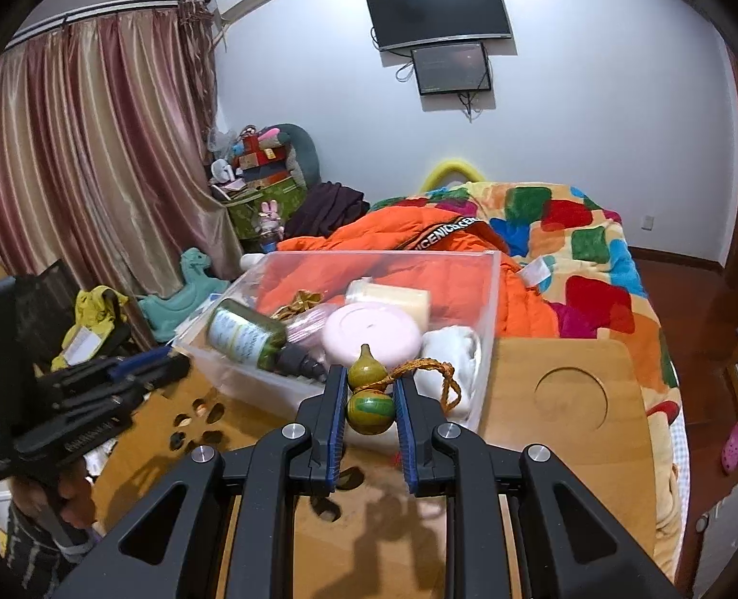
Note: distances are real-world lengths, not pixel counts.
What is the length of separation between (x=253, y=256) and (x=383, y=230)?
87.5 centimetres

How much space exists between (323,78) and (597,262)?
1.779 metres

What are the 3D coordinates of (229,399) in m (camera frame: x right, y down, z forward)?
(-0.139, 0.100, 0.260)

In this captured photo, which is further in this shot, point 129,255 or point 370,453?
point 129,255

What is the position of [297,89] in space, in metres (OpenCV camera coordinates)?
(-0.459, -1.372, 1.535)

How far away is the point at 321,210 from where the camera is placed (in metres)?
1.040

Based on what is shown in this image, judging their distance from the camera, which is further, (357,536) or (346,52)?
(346,52)

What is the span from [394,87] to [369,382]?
1778 millimetres

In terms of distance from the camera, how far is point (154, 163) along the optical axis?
1331mm

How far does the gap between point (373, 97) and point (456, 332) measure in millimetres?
1757

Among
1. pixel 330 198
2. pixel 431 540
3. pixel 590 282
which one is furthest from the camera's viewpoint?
pixel 330 198

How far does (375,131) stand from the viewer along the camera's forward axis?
1579 millimetres

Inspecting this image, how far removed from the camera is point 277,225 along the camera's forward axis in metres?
1.175

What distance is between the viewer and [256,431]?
0.226 meters

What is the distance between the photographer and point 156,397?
28.1cm

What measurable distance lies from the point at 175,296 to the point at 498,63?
2335 millimetres

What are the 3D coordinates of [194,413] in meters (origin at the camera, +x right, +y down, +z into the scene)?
(-0.181, 0.118, 0.252)

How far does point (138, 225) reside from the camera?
4.465 ft

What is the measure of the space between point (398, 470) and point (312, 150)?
1901 mm

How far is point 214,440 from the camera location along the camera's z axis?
0.729 ft

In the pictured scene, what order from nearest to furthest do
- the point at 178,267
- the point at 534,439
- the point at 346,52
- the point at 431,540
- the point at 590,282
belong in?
the point at 431,540 < the point at 534,439 < the point at 590,282 < the point at 346,52 < the point at 178,267

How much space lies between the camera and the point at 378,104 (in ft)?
4.822

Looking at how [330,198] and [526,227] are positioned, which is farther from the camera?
[330,198]
